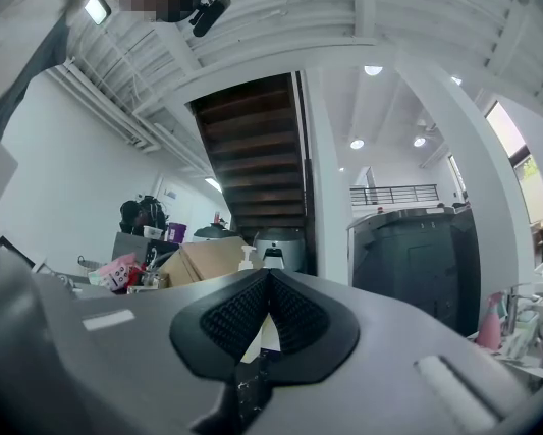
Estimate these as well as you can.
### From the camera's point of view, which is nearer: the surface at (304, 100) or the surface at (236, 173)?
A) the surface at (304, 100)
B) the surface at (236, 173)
A)

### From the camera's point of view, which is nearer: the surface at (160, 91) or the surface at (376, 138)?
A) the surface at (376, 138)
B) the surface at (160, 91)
B)

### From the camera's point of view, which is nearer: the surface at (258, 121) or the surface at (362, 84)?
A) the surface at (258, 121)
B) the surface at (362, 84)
A)

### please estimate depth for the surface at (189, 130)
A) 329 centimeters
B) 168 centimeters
B)

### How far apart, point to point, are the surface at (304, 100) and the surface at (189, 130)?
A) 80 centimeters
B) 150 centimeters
B)

